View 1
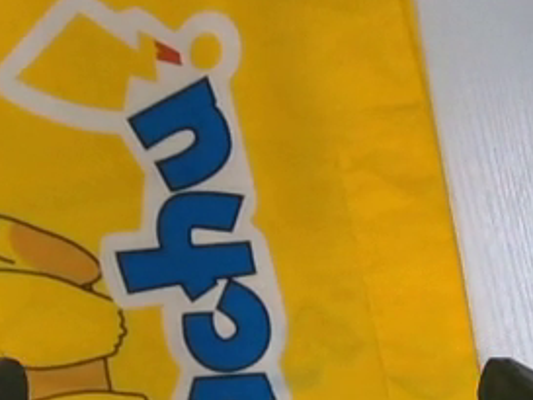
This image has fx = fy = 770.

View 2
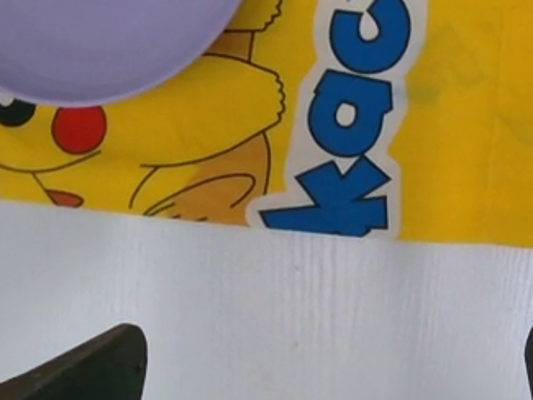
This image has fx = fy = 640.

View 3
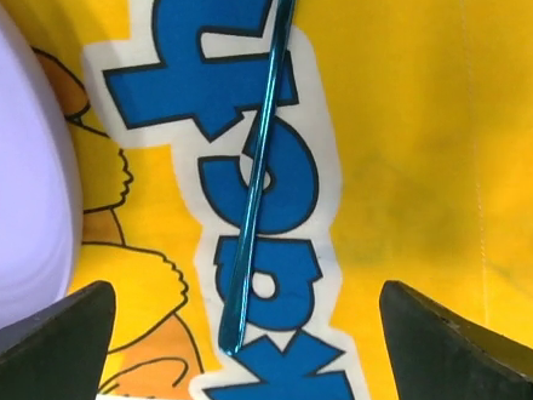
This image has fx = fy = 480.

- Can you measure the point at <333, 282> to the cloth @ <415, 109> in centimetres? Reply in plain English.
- The vector from the point at <333, 282> to the cloth @ <415, 109> has a length of 7.0 centimetres.
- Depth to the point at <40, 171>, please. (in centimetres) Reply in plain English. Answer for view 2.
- The point at <40, 171> appears at a camera distance of 40.4 centimetres.
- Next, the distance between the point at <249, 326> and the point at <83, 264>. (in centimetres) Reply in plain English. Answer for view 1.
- The distance of the point at <249, 326> from the point at <83, 264> is about 8.8 centimetres.
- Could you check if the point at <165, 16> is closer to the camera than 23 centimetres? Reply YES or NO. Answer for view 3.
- YES.
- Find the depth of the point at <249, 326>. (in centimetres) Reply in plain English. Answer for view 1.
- The distance between the lens and the point at <249, 326> is 37.3 centimetres.
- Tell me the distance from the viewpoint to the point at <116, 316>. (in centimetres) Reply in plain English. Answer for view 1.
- The picture puts the point at <116, 316> at a depth of 38.1 centimetres.
